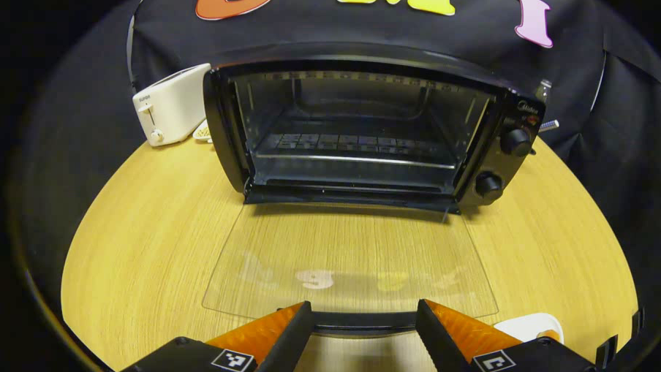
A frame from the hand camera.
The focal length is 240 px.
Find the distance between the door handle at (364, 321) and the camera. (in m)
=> 0.159 m.
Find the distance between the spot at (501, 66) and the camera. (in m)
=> 0.503 m.
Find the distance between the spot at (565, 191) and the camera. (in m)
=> 0.305 m.
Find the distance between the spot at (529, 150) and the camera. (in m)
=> 0.179 m.
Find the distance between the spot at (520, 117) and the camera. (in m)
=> 0.166 m.
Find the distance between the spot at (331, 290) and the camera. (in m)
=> 0.207 m.
